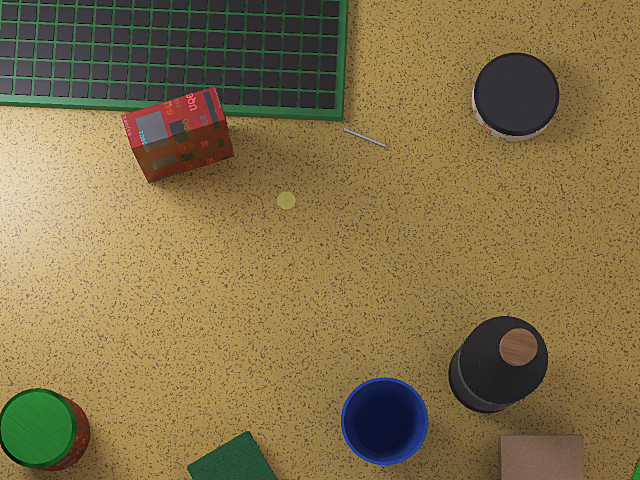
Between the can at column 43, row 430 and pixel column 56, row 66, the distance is 0.38 m.
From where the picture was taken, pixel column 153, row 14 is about 1.87 m away.
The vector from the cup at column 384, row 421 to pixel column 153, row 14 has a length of 0.47 m.
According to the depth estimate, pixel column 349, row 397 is 1.73 m from the camera.
